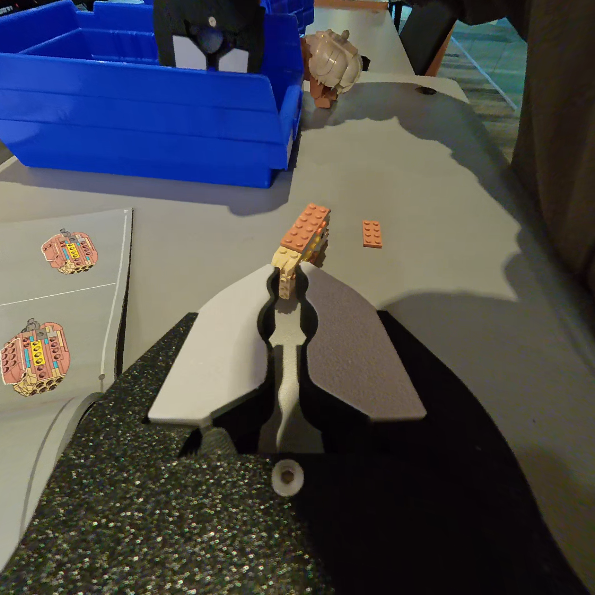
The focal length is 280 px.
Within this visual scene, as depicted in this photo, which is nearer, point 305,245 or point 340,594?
point 340,594

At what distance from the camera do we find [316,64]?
0.359 m

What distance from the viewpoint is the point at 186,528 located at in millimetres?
45

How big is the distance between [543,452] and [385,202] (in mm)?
224

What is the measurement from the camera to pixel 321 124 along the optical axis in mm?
379

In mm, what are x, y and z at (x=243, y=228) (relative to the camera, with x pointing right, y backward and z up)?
(-50, -250, 64)

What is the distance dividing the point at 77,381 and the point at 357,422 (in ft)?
0.542

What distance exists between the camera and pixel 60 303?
19.0 cm

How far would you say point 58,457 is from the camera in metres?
0.110

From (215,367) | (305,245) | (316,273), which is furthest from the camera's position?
(305,245)

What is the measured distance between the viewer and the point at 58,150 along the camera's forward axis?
265mm

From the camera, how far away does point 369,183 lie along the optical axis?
30.1cm

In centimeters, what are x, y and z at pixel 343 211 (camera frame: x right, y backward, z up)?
(4.5, -27.1, 8.5)

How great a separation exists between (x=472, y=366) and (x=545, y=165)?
0.197 metres

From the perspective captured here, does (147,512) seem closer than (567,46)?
Yes

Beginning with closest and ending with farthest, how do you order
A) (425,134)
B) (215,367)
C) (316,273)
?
(215,367) < (316,273) < (425,134)

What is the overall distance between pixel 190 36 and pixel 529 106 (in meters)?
0.327

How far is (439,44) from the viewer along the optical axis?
721 millimetres

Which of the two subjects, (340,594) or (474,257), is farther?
(474,257)

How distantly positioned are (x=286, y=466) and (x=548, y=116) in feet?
1.048

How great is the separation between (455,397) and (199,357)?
0.219 feet

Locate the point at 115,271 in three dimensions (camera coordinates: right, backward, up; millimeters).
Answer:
(-140, -210, 21)

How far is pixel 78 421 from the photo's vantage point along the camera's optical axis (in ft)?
0.396
